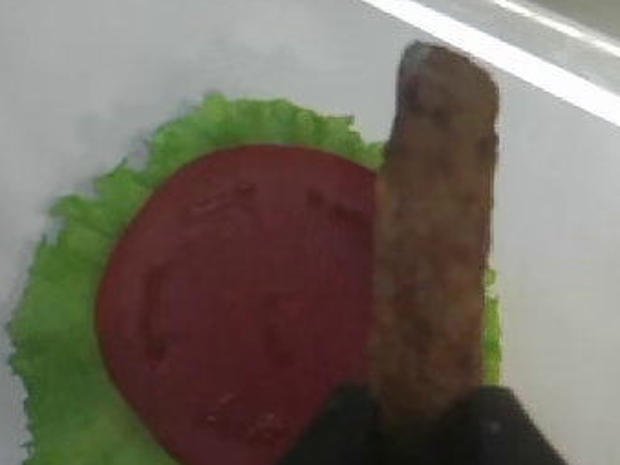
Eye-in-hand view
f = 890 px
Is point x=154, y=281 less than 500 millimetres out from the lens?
Yes.
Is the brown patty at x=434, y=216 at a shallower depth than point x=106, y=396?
Yes.
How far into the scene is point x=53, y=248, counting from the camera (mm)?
About 231 millimetres.
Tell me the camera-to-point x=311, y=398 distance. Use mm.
About 215 millimetres.
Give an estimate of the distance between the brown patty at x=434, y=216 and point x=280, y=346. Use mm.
About 110 millimetres.
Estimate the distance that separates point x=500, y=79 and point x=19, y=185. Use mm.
About 131 millimetres.
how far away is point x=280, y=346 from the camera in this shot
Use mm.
About 216 millimetres.
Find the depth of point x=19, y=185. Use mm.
About 252 millimetres.
